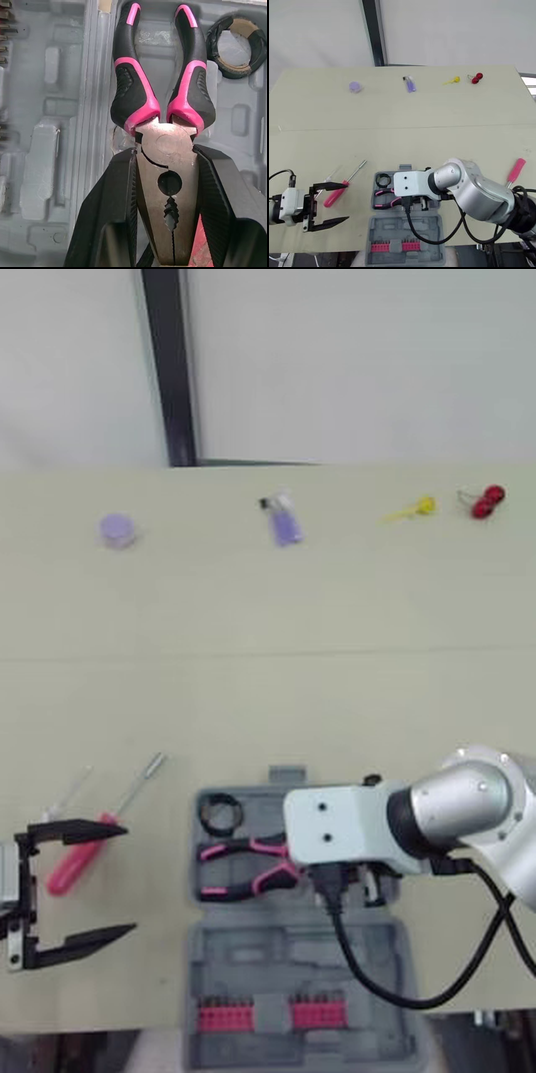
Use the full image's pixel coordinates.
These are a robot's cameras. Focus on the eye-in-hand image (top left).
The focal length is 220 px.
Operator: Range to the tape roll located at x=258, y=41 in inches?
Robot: 5.9
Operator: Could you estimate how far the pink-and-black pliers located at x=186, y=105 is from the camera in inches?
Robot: 3.6
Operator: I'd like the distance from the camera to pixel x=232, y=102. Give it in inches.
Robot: 6.2
